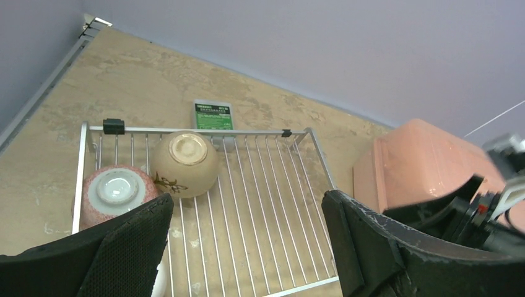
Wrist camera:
width of the bowl at <184, 158>? In centimeters, please. Digits only.
10.4
Estimate how far the bowl at <184, 158> lies from the rack at <248, 249> in the physical scene. In centimeters, please. Digits only.
20.3
What's the depth to the rack? In centimeters, please. Digits only.
47.8
